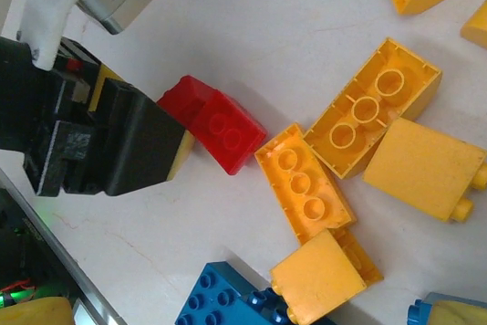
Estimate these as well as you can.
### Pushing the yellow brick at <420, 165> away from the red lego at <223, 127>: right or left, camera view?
Right

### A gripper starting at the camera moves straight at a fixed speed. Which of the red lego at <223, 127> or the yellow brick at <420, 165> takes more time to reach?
The red lego

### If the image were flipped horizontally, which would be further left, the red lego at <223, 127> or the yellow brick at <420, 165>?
The yellow brick

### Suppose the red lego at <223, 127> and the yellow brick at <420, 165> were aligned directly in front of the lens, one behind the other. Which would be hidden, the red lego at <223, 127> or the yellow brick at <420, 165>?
The red lego

